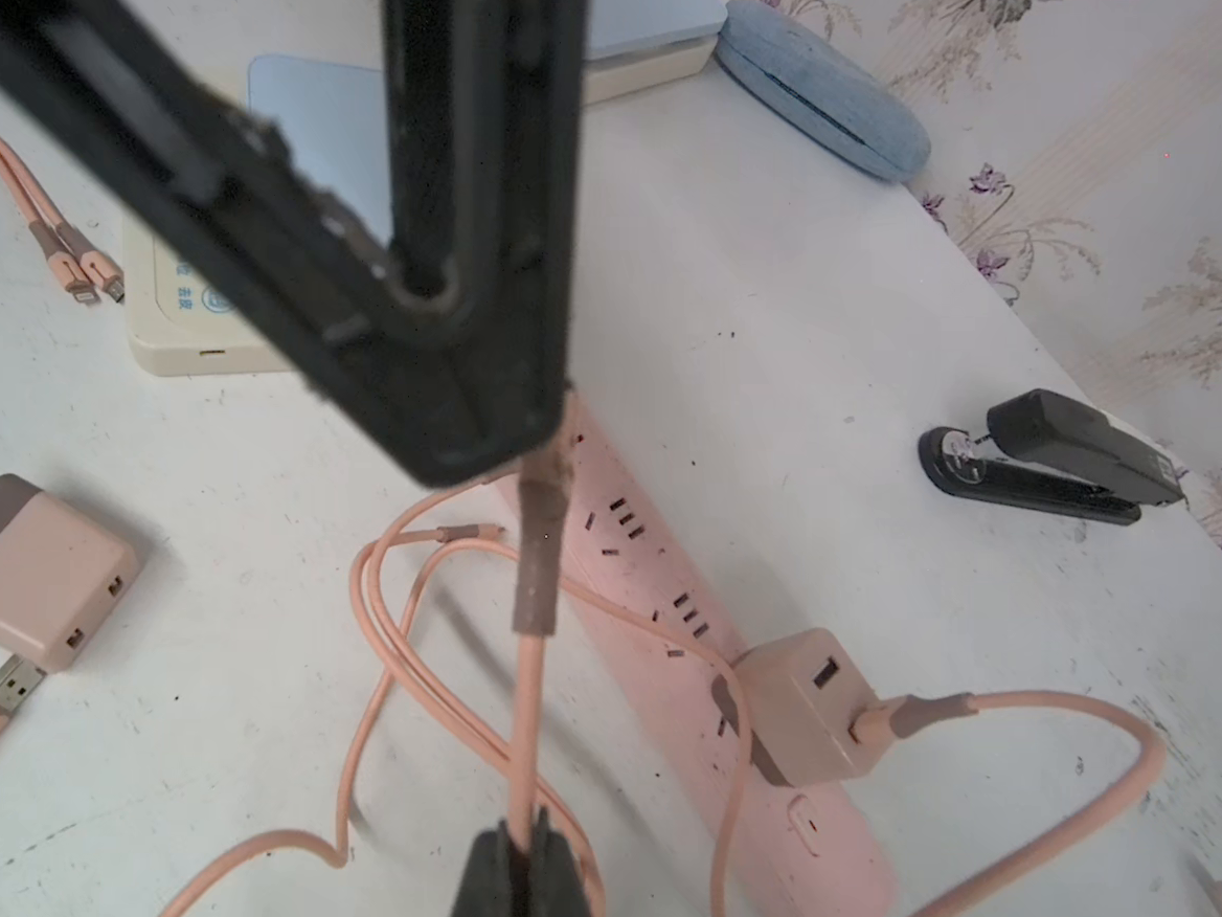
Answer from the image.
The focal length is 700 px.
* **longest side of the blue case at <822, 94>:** 15 centimeters
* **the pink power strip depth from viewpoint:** 25 centimeters
